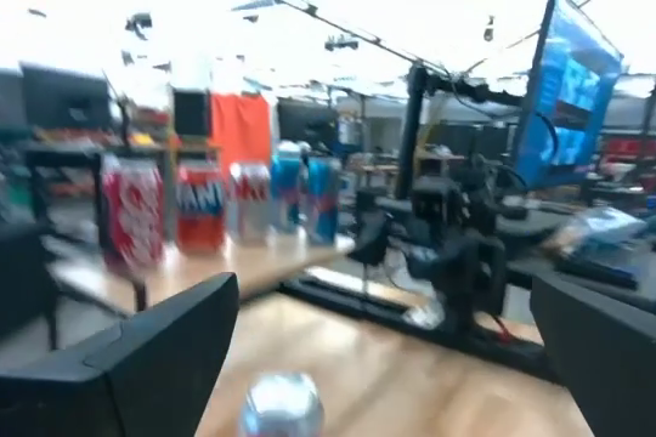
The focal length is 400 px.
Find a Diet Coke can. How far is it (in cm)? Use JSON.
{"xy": [283, 407], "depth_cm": 28.2}
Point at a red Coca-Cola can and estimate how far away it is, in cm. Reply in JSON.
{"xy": [133, 183], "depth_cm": 43.5}
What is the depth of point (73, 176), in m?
3.60
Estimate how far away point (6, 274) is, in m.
2.08
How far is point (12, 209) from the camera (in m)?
2.88
